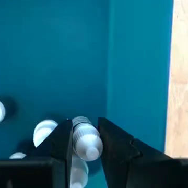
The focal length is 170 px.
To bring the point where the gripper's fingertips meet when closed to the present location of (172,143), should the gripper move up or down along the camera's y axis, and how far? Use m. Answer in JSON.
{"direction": "down", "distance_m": 0.023}

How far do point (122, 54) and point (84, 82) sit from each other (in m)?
0.038

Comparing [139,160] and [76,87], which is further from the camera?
[76,87]

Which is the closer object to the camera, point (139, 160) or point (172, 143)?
point (139, 160)

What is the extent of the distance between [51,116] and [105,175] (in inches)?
2.50

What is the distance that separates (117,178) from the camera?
0.073 m

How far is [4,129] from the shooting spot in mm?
124

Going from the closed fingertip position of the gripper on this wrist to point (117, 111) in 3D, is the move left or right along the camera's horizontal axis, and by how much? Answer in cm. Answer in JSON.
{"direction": "right", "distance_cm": 2.5}

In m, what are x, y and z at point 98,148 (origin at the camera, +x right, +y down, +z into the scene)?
(0.002, 0.028, 0.087)

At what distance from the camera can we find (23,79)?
0.126 meters

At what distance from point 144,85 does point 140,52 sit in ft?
0.086

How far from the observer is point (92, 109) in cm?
13.7

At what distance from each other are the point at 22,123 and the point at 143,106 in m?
0.099

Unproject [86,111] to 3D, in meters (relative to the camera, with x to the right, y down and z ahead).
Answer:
(-0.007, 0.014, 0.136)

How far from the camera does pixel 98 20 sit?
13.5 centimetres

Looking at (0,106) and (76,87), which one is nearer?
(0,106)

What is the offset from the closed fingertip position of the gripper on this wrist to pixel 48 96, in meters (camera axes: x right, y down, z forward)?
(-0.029, -0.017, 0.021)

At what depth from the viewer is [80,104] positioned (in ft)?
0.444

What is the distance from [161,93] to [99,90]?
0.051 metres

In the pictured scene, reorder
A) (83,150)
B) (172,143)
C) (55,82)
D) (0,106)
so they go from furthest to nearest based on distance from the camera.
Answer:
1. (172,143)
2. (55,82)
3. (0,106)
4. (83,150)

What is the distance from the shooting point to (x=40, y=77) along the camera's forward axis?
128 millimetres

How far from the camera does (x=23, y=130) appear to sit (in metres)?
0.127

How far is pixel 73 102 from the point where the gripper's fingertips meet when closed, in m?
0.030

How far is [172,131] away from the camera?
154mm

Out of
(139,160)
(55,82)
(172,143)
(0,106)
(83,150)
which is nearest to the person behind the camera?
(139,160)

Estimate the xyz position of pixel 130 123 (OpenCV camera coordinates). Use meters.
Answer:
(0.029, 0.024, 0.143)

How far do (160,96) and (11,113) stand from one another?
121mm
